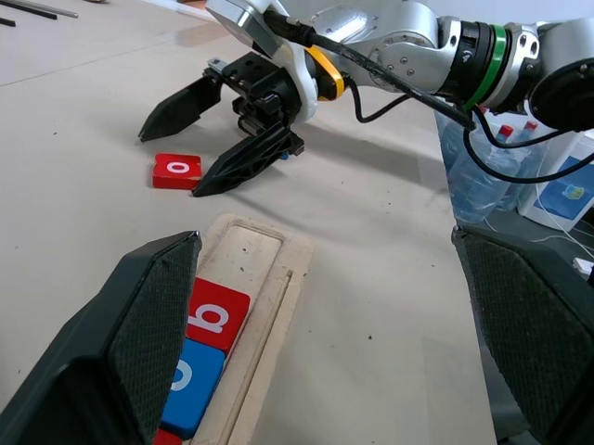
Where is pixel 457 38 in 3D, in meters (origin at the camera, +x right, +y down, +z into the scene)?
(0.122, -0.142, 0.279)

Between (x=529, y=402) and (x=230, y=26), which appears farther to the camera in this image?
(x=230, y=26)

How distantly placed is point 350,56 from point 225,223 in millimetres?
130

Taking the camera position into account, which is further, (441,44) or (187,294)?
(441,44)

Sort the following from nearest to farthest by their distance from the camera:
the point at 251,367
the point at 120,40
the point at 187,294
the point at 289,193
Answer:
the point at 187,294, the point at 251,367, the point at 289,193, the point at 120,40

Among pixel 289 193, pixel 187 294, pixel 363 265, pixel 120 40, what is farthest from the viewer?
pixel 120 40

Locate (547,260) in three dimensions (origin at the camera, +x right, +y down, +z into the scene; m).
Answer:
(0.050, 0.008, 0.073)

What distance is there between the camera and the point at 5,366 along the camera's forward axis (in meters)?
0.129

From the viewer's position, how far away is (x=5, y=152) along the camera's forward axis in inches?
8.90

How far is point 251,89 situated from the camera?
0.253 metres

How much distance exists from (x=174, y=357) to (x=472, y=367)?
15.5 centimetres

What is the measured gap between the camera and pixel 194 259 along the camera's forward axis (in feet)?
0.306

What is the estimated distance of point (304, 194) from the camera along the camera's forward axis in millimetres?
266

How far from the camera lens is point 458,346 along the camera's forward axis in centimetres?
18.6

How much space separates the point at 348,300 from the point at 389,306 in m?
0.023

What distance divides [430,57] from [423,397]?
0.802 feet

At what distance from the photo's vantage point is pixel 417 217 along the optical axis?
0.280m

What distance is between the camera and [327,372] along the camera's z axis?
0.157m

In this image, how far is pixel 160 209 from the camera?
21.7 cm

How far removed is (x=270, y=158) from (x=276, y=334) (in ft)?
0.453

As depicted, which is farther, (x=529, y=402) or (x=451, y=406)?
(x=451, y=406)

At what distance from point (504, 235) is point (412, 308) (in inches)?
4.75

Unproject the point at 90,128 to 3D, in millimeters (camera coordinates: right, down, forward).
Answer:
(-157, -70, 272)
